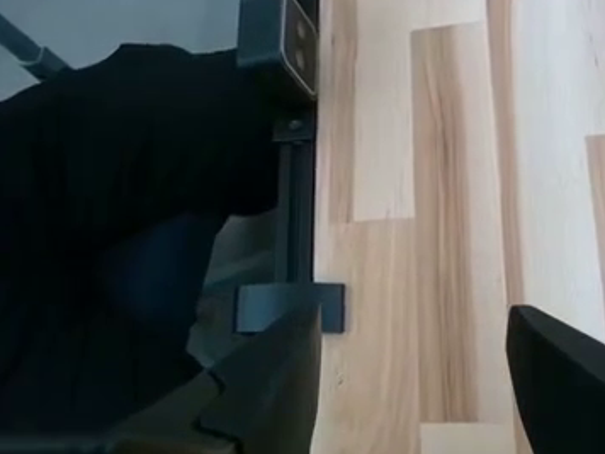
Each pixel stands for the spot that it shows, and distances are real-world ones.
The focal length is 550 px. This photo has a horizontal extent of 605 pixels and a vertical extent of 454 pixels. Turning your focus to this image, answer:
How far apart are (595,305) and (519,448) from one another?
0.242 ft

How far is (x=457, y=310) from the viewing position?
0.262 meters

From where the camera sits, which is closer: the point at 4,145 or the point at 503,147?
the point at 503,147

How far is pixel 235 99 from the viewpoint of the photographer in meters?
0.651

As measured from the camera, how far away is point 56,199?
0.657 m

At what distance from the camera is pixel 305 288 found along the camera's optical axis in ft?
0.927

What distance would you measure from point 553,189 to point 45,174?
56.8cm

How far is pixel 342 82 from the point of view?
1.039 ft

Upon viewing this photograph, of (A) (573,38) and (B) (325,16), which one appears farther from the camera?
(B) (325,16)

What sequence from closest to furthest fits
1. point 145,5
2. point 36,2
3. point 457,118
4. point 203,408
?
point 203,408, point 457,118, point 145,5, point 36,2

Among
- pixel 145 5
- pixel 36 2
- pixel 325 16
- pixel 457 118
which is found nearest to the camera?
pixel 457 118

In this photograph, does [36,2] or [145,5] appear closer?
[145,5]

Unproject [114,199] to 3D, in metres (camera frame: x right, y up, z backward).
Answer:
(-0.213, 0.031, -0.664)

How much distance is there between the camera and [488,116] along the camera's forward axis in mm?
282

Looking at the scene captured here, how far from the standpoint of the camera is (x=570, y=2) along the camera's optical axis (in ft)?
0.932

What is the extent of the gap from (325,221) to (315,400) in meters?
0.201

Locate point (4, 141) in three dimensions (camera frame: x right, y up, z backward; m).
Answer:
(-0.334, 0.096, -0.664)

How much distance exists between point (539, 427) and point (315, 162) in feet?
0.770

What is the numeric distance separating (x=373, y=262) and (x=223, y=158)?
404mm

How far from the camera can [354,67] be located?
1.039 ft

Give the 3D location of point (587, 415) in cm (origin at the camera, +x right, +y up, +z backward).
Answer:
(3.9, -2.6, -7.2)

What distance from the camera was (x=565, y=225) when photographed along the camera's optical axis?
0.255 metres

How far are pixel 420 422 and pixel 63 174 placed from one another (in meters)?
0.539
